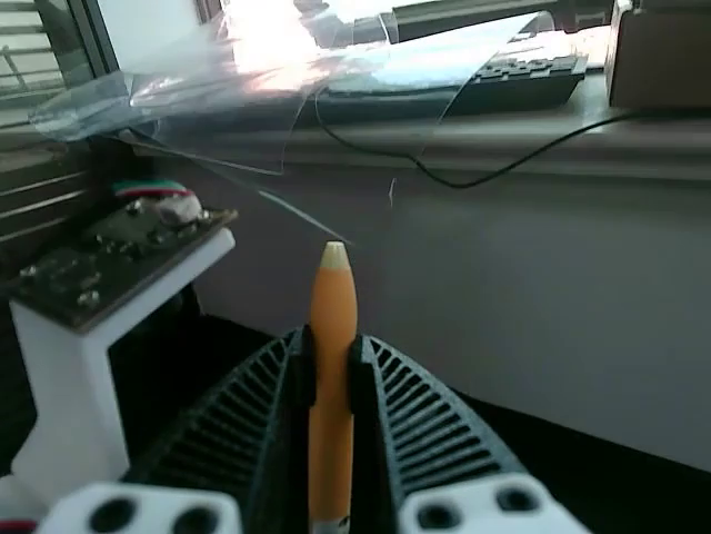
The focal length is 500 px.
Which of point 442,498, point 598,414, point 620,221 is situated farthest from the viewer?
point 598,414

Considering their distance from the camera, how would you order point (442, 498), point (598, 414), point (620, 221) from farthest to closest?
point (598, 414) > point (620, 221) > point (442, 498)

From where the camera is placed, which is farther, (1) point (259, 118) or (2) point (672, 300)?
(1) point (259, 118)

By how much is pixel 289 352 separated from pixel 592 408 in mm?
352

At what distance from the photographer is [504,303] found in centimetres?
39.8

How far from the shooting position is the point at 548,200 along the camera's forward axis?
1.086 ft

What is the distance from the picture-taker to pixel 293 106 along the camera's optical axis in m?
0.407

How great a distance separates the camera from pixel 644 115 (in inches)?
11.11

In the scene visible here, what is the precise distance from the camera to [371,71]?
43.1 centimetres

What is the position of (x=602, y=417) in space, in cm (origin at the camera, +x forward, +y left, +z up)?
(40.1, -18.7, -12.0)

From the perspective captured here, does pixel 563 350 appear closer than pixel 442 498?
No

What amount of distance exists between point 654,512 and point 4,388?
60.8cm

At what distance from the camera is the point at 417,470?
86mm

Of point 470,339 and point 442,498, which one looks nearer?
point 442,498

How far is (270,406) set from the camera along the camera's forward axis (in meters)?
0.104

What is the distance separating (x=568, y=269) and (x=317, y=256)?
242 millimetres

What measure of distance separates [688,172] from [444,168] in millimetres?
142

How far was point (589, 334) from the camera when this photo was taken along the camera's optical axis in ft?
1.210

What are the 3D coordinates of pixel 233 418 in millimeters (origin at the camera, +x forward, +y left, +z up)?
(99, 26, -30)

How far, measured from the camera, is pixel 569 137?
29.2cm

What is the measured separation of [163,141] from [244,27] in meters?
0.182

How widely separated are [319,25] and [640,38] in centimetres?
34.0

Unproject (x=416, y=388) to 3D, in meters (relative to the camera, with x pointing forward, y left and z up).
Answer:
(0.111, -0.011, -0.027)
